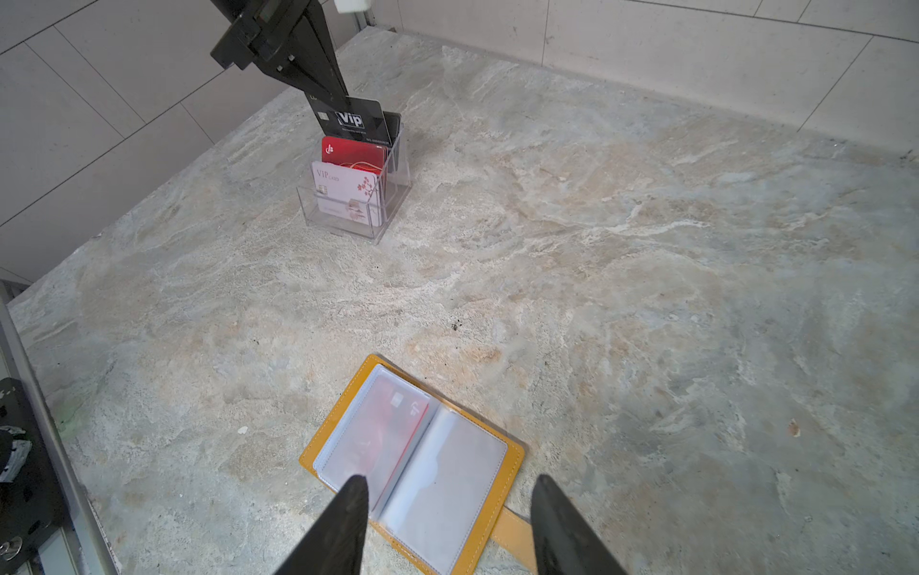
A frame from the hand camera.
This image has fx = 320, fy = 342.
- In what sideways direction, relative to this photo, does the card holder seen at (338, 413) have to be moved to line up with the gripper?
a. right
b. left
- a.
- If the gripper's fingertips can go 30 inches, is the dark grey card seen at (360, 122) close enough to reach in a straight line?
a. Yes
b. No
- a.
- Which direction in the image, down or up, should the dark grey card seen at (360, 122) be moved toward the card holder seen at (338, 413)?
a. up
b. down
- b.
